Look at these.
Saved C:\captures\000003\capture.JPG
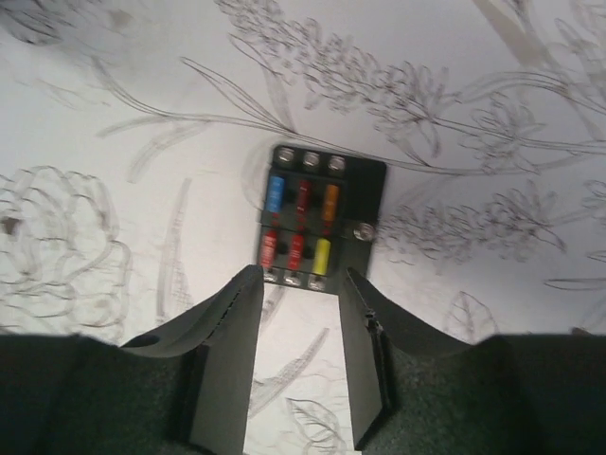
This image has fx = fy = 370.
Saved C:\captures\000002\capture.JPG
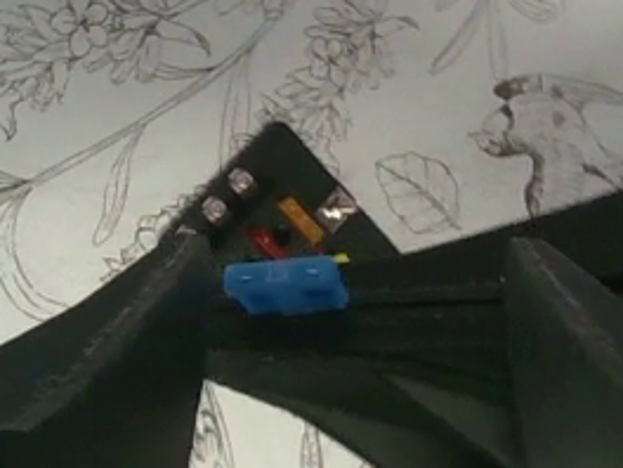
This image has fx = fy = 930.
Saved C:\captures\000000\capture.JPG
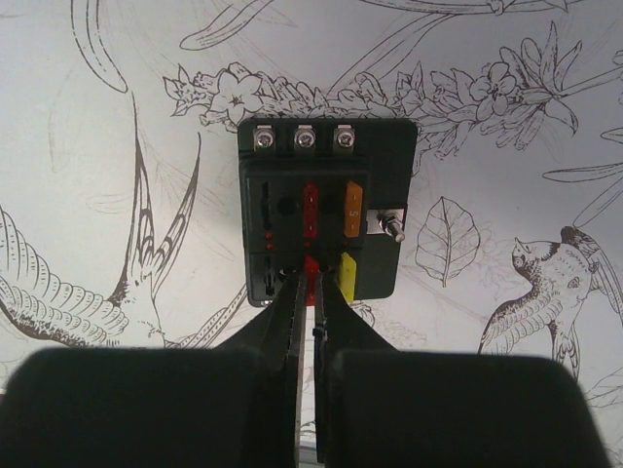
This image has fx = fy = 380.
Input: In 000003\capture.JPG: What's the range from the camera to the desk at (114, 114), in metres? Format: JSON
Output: {"value_m": 0.232}
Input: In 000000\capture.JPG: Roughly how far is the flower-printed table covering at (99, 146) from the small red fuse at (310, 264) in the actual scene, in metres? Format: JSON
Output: {"value_m": 0.090}
